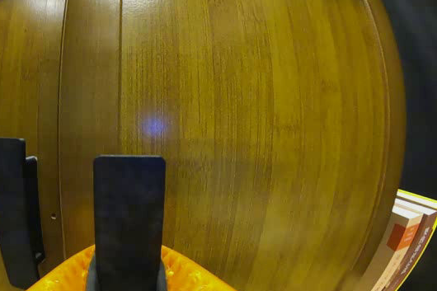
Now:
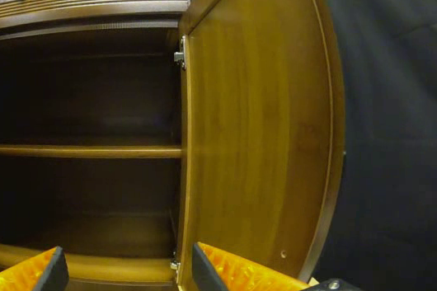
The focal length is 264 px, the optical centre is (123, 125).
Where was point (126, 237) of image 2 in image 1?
hidden
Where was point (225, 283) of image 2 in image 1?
on the gripper
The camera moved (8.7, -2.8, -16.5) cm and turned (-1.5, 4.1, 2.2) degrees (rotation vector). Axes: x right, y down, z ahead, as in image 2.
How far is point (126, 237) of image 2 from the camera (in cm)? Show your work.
Match in image 1: hidden, so can't triangulate
Estimated depth ≈ 61.4 cm
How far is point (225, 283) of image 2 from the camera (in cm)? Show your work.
Match in image 1: it moves with the camera, so can't triangulate
Estimated depth ≈ 9.1 cm
